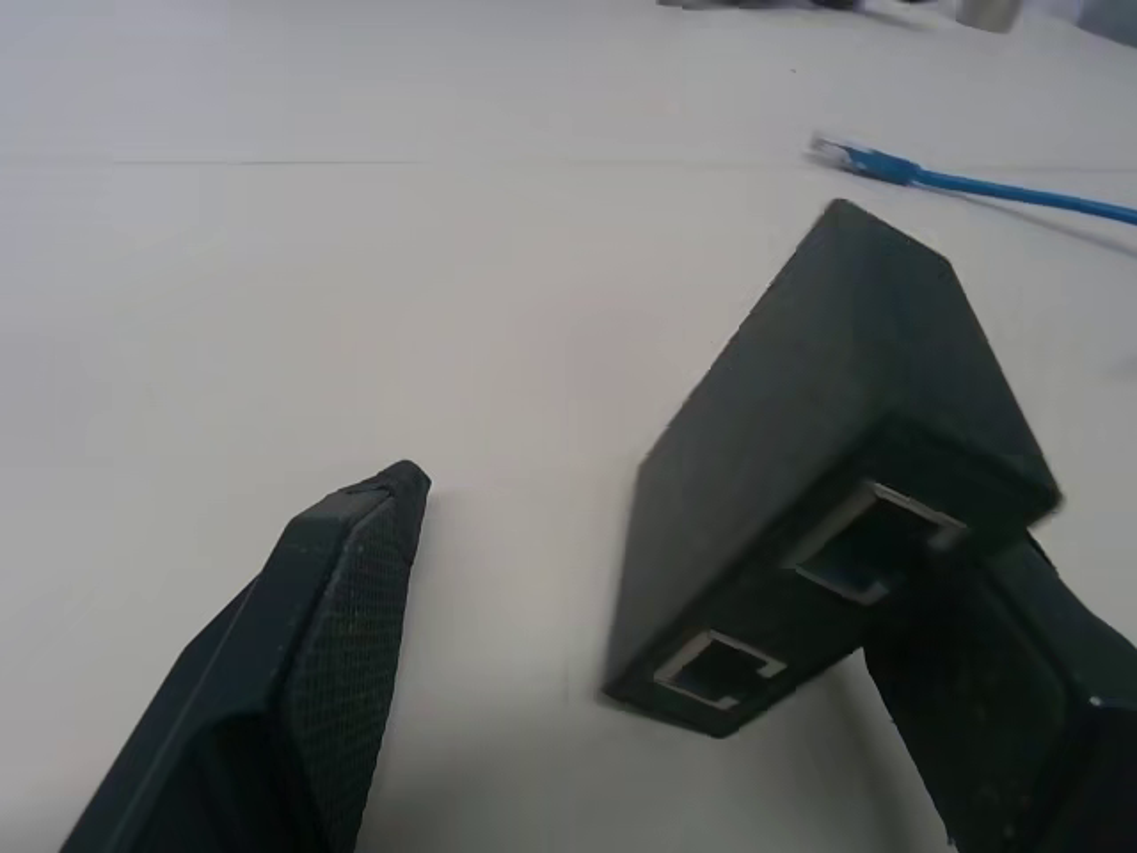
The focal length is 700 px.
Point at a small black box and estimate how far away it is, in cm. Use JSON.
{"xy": [850, 445], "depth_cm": 5.9}
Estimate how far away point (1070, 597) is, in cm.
6.4
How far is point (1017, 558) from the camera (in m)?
0.07
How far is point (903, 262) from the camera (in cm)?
7.4
